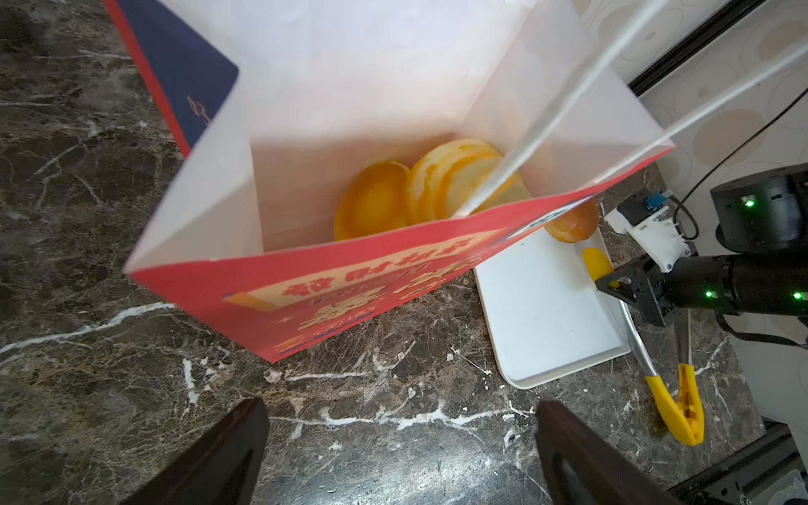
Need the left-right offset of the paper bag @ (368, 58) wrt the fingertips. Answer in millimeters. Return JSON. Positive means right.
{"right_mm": -16}
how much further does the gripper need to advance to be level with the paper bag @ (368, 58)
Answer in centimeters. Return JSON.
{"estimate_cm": 10.9}
